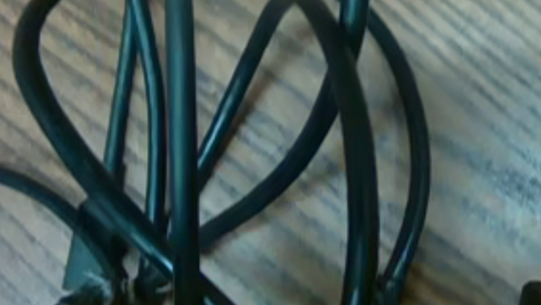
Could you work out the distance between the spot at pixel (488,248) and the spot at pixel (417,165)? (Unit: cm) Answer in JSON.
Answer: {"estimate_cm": 2.8}
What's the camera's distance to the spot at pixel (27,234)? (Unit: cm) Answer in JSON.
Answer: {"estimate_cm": 18.7}
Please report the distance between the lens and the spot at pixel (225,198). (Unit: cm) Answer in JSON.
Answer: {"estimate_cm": 17.5}
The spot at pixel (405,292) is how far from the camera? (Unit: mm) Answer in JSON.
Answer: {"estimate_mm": 163}
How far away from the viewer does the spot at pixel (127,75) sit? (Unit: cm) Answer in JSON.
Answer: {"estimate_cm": 18.0}
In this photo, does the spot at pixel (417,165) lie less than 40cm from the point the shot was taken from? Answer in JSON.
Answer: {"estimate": true}
